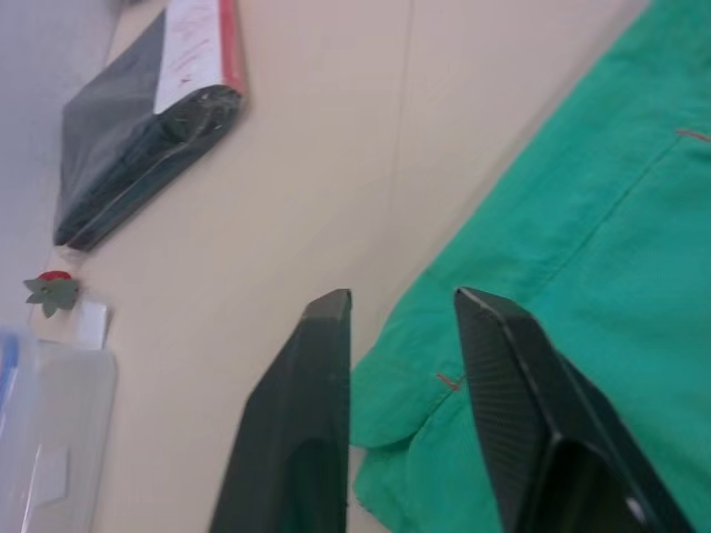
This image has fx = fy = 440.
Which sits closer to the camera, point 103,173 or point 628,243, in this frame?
point 628,243

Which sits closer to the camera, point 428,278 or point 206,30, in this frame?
point 428,278

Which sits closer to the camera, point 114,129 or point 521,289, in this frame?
point 521,289

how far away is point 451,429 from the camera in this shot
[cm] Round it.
17 cm

